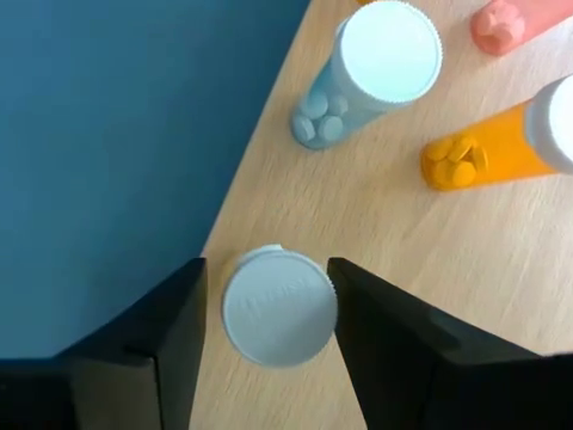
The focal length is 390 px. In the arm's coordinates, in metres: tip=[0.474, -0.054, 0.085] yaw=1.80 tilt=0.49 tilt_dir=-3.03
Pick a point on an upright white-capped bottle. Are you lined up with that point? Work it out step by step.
Upright white-capped bottle: at (278, 307)
Where the gripper would land: (277, 279)
Gap right in the image ≈ -0.003 m
Gap up in the image ≈ -0.005 m
Image right, in the arm's axes = (cos(yaw), sin(yaw)) = (cos(1.80), sin(1.80)) = (-0.227, 0.974)
Image up, in the arm's axes = (-sin(yaw), cos(yaw)) = (-0.974, -0.227)
Move = gap right * image right + gap up * image up = -0.003 * (-0.227, 0.974) + (-0.005) * (-0.974, -0.227) = (0.006, -0.002) m
New position = tip + move = (0.474, -0.054) + (0.006, -0.002) = (0.480, -0.056) m
Distance to move = sqrt(0.006^2 + (-0.002)^2) = 0.006 m
Lined up (within 0.02 m)? 0.006 < 0.02, so yes
